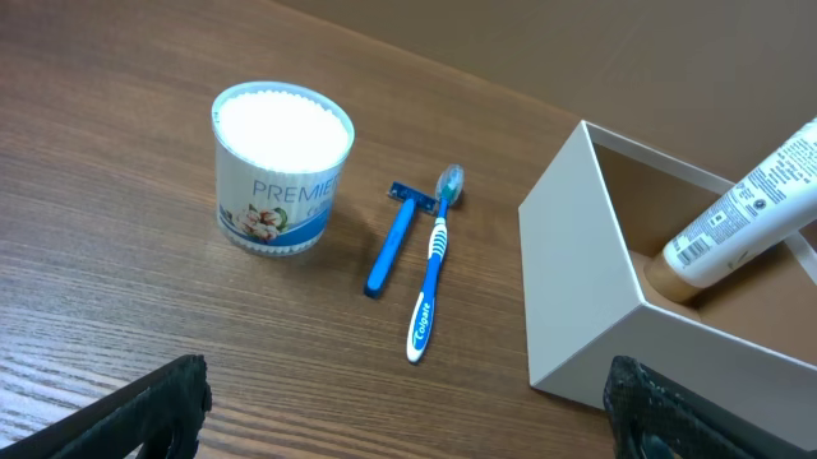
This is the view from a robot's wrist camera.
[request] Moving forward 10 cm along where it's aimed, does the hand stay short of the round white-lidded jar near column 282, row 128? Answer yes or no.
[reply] Yes.
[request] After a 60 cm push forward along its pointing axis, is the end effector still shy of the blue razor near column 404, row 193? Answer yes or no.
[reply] No.
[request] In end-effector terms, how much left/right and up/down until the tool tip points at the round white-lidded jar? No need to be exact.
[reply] Left 7 cm, then up 2 cm.
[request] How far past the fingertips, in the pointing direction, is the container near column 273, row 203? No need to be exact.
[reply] Roughly 15 cm.
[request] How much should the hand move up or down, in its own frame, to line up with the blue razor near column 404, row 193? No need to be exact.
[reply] Down 5 cm.
